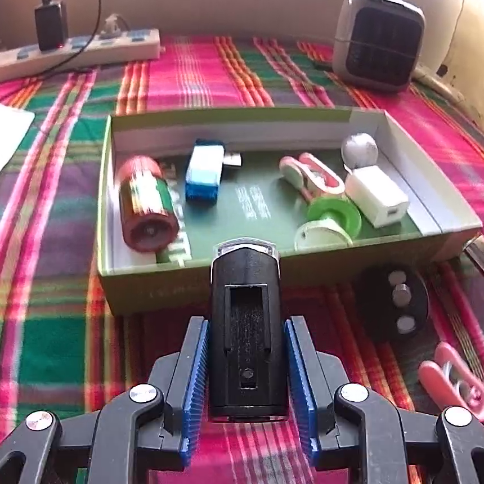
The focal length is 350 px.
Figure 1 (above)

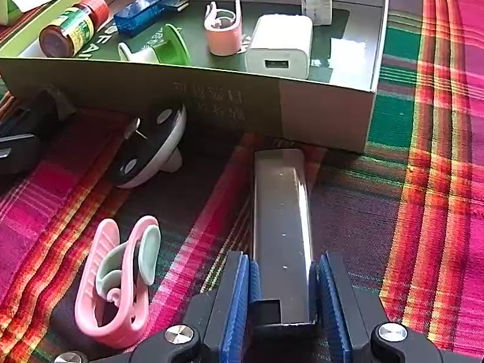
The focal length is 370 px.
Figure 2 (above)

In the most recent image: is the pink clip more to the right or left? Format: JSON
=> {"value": "left"}
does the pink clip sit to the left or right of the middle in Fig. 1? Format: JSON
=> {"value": "right"}
